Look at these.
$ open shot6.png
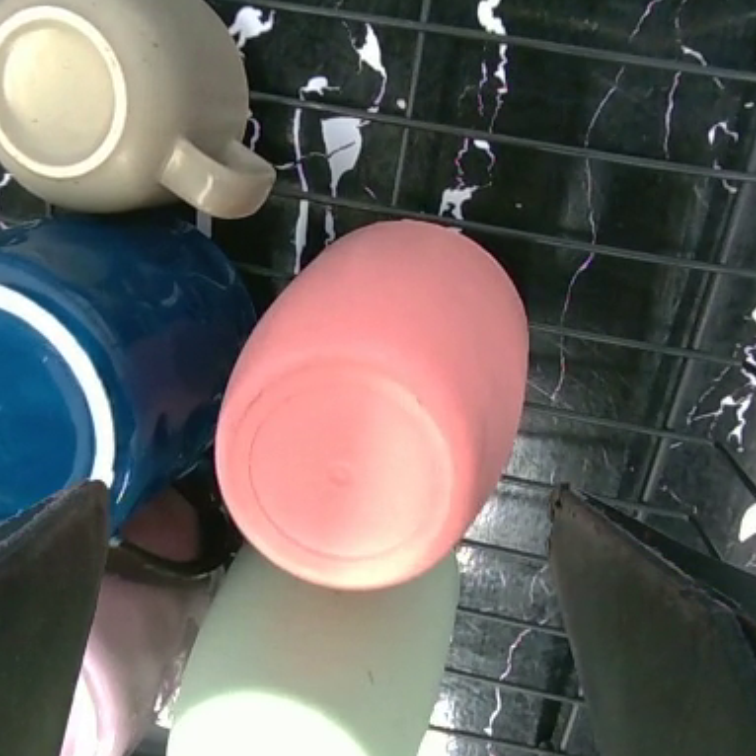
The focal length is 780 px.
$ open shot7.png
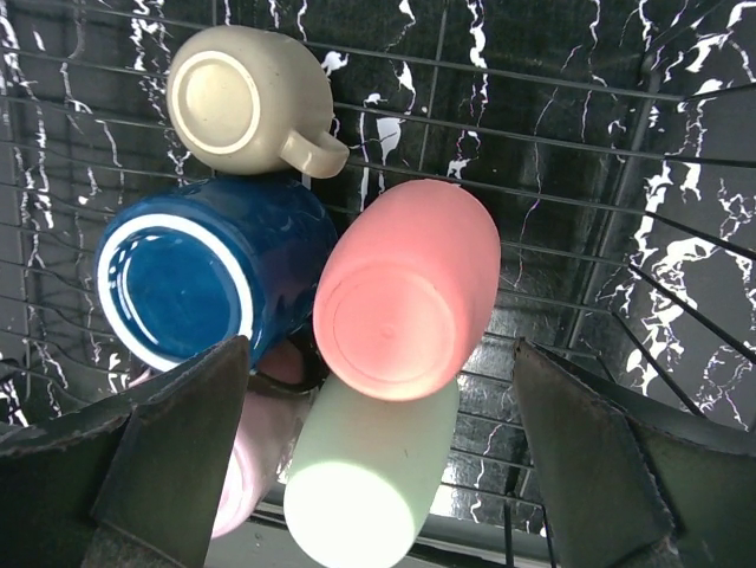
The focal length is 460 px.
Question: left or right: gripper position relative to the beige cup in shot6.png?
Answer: right

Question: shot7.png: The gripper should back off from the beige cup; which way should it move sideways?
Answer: right

